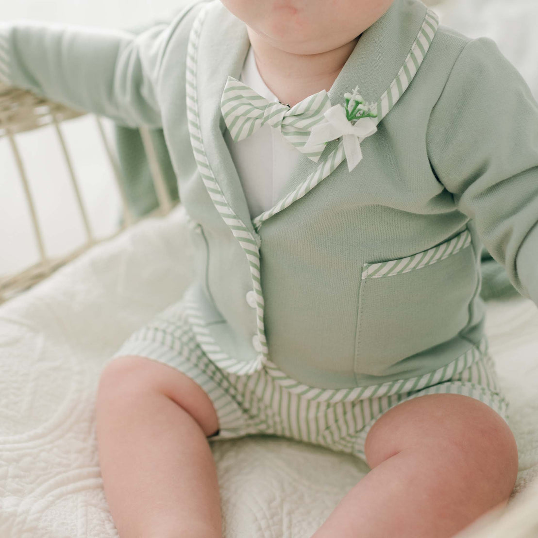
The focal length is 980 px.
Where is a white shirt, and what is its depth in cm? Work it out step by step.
Location: (261, 153)
Edge pixels: (252, 48), (266, 210)
Size in pixels = √((266 - 252)² + (210 - 48)²) = 163 px
Actual size ≈ 10.8 cm
Distance from the camera = focal length × actual size / size in pixels = 980 × 10.8 / 163 = 64.9 cm
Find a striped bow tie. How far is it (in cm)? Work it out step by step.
Location: (273, 114)
Edge pixels: (220, 102), (326, 142)
Size in pixels = √((326 - 220)² + (142 - 102)²) = 113 px
Actual size ≈ 7.1 cm
Distance from the camera = focal length × actual size / size in pixels = 980 × 7.1 / 113 = 61.6 cm
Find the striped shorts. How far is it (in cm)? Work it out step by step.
Location: (295, 397)
Edge pixels: (107, 362), (505, 416)
Size in pixels = √((505 - 107)² + (416 - 362)²) = 402 px
Actual size ≈ 28.8 cm
Distance from the camera = focal length × actual size / size in pixels = 980 × 28.8 / 402 = 70.2 cm
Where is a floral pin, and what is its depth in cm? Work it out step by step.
Location: (347, 126)
Edge pixels: (321, 143), (363, 100)
Size in pixels = √((363 - 321)² + (143 - 100)²) = 60 px
Actual size ≈ 3.7 cm
Distance from the camera = focal length × actual size / size in pixels = 980 × 3.7 / 60 = 60.4 cm
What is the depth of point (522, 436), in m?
0.67
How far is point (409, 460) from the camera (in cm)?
60.6
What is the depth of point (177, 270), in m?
0.87
